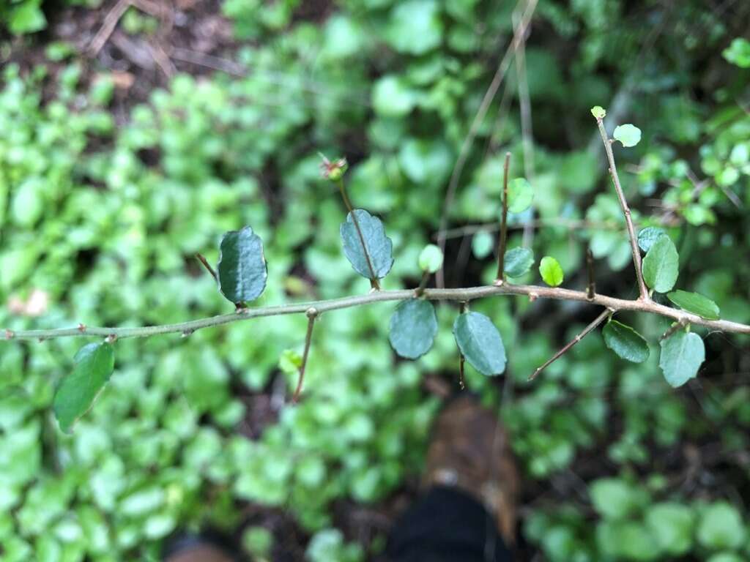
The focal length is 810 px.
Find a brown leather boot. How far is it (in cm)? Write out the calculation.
Pixel: (474, 459)
Endpoints: (446, 405), (513, 543)
Apparent size = √((513 − 446)² + (543 − 405)²) = 153 px
Real size ≈ 18.0 cm
Distance from the camera = focal length × real size / apparent size = 810 × 18.0 / 153 = 95.3 cm
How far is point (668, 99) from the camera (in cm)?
73.5
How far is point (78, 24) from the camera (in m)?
1.033
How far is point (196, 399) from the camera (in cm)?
90.9
